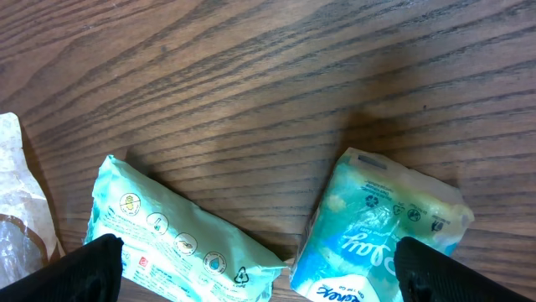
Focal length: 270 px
**Question:** Split the photo with one vertical cut so the Kleenex pack near (386, 204) and the green packet near (193, 258) land in different parts: is the green packet near (193, 258) in the right or left part?
**Answer:** Left.

**Question:** If the picture loses rows of pixels from its bottom, does the green packet near (193, 258) outlast the Kleenex pack near (386, 204)?
**Answer:** No.

